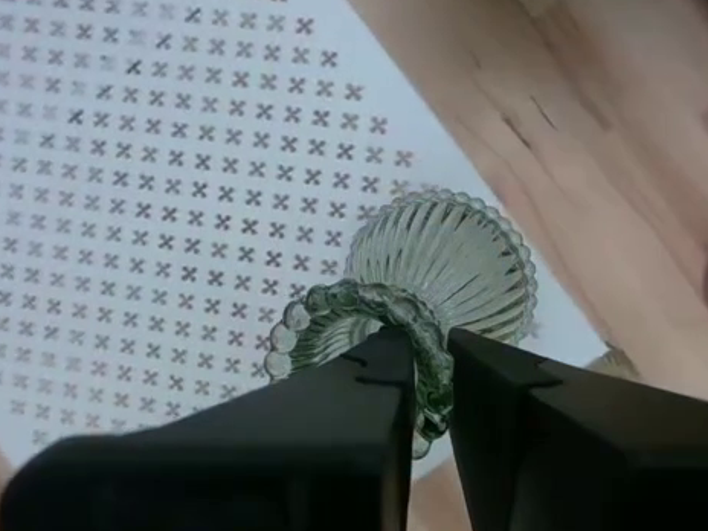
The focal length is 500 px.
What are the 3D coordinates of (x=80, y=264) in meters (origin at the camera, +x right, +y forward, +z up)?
(-0.113, 0.210, 0.000)

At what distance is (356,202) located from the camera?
19.2 cm

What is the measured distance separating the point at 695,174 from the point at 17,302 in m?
0.386

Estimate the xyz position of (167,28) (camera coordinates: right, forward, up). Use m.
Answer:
(-0.074, 0.200, 0.095)

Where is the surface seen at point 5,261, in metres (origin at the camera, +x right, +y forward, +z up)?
(-0.146, 0.215, 0.002)

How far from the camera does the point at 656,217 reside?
0.316 meters

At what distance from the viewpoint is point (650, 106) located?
0.314 meters

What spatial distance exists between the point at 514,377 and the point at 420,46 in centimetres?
31.6

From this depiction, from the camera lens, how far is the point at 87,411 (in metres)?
0.212

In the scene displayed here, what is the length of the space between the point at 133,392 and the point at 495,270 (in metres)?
0.159

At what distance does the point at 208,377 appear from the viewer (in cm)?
20.4

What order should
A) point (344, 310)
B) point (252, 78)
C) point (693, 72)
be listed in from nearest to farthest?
1. point (344, 310)
2. point (252, 78)
3. point (693, 72)

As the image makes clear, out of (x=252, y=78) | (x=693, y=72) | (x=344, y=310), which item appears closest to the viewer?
(x=344, y=310)

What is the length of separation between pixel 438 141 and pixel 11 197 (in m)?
0.178

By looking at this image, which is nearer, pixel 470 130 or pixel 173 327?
pixel 173 327

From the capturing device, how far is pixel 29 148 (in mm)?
212

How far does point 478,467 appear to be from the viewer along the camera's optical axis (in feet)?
0.270

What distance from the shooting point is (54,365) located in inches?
8.41

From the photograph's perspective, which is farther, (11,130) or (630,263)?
(630,263)

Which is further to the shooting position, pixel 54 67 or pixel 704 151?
pixel 704 151

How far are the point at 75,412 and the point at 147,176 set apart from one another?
10.4 cm

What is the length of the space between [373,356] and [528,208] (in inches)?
10.96

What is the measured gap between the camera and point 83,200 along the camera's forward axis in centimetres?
20.9
